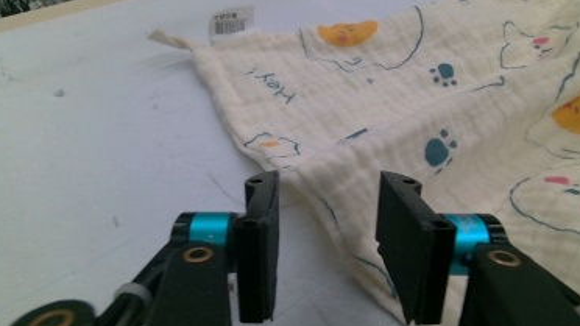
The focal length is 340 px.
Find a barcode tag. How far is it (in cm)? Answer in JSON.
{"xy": [233, 21], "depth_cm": 23.2}
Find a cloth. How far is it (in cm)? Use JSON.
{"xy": [515, 134], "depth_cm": 16.5}
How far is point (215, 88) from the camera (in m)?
0.189
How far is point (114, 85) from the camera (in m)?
0.196
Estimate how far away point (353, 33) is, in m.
0.216
